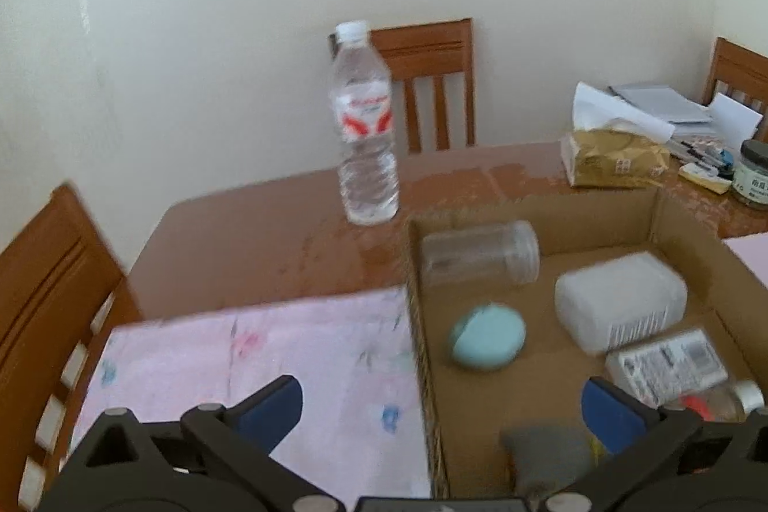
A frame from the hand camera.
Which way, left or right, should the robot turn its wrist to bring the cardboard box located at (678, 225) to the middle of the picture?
Right.
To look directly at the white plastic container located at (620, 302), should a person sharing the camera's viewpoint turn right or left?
Right.
